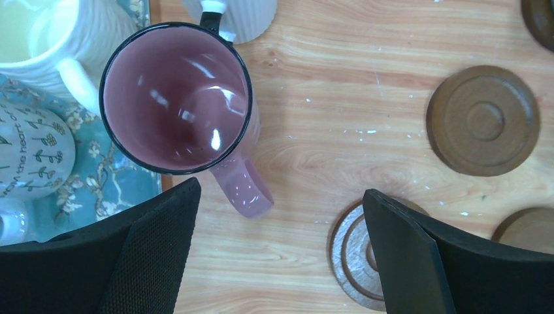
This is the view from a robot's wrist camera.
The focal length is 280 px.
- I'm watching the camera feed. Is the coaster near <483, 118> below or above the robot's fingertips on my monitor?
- above
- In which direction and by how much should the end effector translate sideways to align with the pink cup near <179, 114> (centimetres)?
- 9.1 cm to the left
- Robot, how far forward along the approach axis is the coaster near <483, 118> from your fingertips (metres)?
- about 0.132 m
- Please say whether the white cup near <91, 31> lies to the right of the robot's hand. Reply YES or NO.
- NO
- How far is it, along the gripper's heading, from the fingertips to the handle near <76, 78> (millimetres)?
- about 81 mm
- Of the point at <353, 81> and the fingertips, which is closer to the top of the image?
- the point at <353, 81>
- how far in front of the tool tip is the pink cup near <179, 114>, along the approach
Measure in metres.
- about 0.106 m
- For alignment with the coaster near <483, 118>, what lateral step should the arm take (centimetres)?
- 19.8 cm to the right
